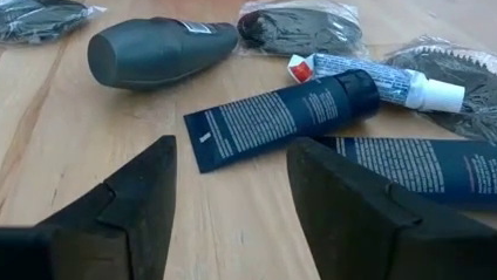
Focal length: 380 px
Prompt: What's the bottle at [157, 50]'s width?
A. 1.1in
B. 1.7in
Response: B

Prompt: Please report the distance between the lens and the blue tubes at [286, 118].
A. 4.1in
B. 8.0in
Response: B

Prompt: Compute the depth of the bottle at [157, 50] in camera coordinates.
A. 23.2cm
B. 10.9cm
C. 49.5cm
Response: A

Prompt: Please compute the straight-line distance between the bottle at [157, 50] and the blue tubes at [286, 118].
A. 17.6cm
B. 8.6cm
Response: B

